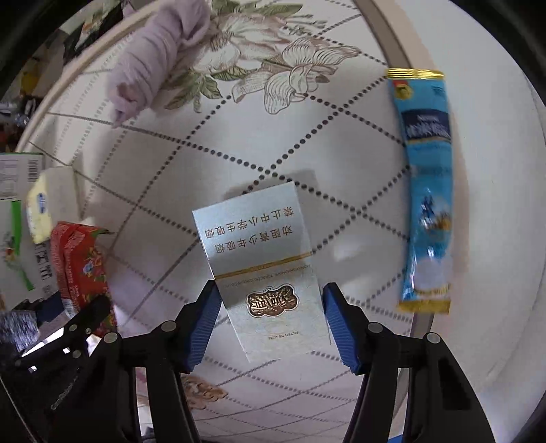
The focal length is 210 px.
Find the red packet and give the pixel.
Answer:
(82, 269)

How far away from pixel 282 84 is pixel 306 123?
0.031 m

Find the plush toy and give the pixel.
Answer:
(153, 61)

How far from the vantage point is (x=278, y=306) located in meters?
0.115

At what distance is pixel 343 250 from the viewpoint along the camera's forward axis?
12.4 centimetres

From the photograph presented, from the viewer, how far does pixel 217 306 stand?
0.111m

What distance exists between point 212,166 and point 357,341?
12.1cm

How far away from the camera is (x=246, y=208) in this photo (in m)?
0.110

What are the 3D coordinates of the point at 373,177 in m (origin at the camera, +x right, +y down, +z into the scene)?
(0.061, -0.032, 0.113)

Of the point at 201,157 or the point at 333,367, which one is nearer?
the point at 201,157

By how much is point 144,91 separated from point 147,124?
1.09 inches

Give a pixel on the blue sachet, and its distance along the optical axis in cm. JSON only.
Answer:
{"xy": [427, 191], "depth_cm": 10.2}

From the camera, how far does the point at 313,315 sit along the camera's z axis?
4.52 inches

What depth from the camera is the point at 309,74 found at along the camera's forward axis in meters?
0.104

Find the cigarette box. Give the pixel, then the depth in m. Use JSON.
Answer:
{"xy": [262, 266], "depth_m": 0.113}

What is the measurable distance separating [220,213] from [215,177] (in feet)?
0.092

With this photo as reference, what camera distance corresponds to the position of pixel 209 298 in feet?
0.331

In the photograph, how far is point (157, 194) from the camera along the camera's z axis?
130 millimetres

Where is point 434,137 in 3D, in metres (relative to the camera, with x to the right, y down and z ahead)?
(0.102, -0.059, 0.092)

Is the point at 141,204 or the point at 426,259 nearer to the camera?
the point at 426,259
